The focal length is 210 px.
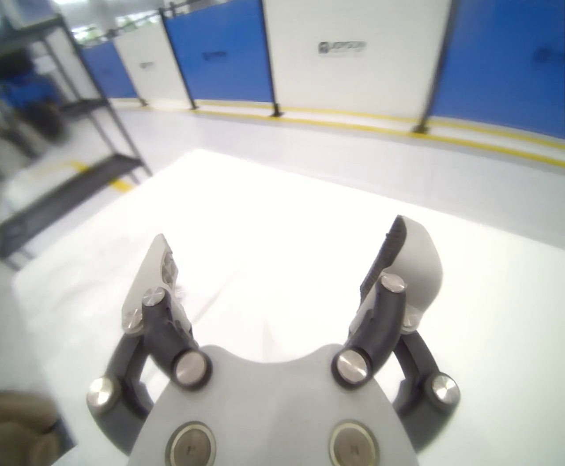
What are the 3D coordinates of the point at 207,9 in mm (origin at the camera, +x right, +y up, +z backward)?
(-709, 2194, -2014)

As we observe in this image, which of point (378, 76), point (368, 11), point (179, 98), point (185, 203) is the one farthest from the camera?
point (179, 98)

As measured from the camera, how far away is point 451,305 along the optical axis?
281 millimetres

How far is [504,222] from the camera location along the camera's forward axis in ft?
3.348

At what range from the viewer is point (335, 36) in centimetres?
163.1

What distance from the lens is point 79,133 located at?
9.463 ft

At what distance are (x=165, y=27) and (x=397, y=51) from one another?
267.9cm

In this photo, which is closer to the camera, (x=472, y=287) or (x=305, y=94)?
(x=472, y=287)

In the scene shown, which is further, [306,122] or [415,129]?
[306,122]

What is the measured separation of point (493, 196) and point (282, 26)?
6.867 feet

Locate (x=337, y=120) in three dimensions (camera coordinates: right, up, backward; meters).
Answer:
(0.574, 1.006, -2.018)

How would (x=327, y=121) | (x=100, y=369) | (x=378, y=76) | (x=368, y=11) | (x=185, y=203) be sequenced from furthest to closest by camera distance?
(x=327, y=121) → (x=378, y=76) → (x=368, y=11) → (x=185, y=203) → (x=100, y=369)

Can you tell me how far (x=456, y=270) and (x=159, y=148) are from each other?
2831 mm

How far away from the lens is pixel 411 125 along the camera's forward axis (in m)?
1.743

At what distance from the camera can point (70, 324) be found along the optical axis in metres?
0.340

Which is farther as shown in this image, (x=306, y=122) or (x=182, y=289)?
(x=306, y=122)

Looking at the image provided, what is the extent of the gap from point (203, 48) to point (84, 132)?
6.852ft

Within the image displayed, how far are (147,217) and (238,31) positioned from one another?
2444mm

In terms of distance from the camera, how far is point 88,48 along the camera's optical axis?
3.289m

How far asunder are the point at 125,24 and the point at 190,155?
3.970m

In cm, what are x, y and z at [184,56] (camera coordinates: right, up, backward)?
(-117.1, 214.2, -258.4)

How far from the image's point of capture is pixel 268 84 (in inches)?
88.62

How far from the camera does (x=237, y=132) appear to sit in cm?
228.6
